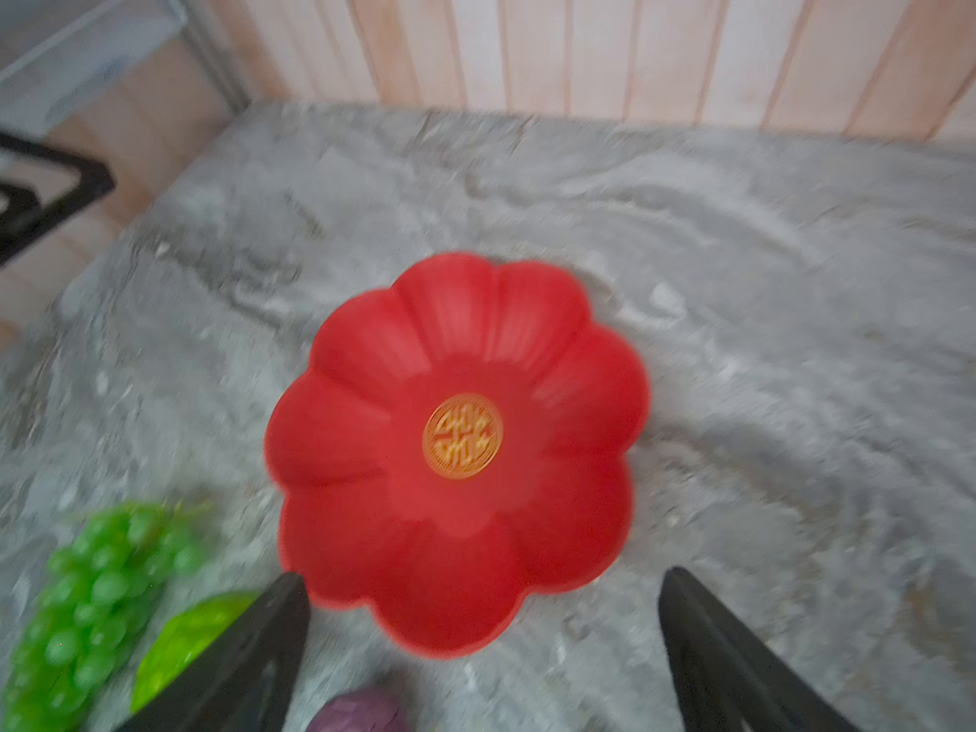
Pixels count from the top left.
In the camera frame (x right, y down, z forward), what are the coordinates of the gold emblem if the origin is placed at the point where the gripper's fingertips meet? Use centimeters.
(-1.0, 0.1, 21.6)

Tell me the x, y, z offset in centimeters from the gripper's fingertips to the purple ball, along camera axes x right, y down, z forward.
(-5.8, 11.4, 11.5)

